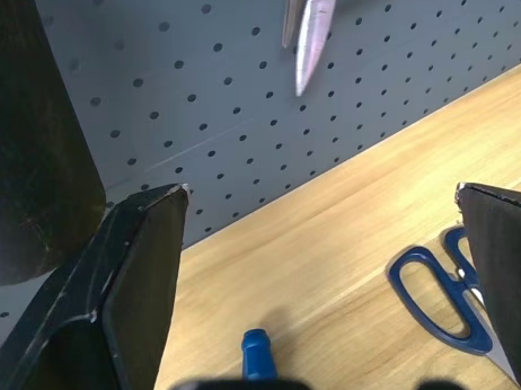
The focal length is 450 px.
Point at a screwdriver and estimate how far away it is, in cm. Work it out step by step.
Pixel: (256, 349)
Edge pixels: (241, 353), (272, 353)
Size in pixels = 272 - 241 = 31 px
Real size ≈ 2.0 cm
Distance = focal length * real size / size in pixels = 450 * 2.0 / 31 = 29.0 cm
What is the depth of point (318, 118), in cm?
33.5
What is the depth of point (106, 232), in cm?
7.4
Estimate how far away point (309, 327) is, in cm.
29.9
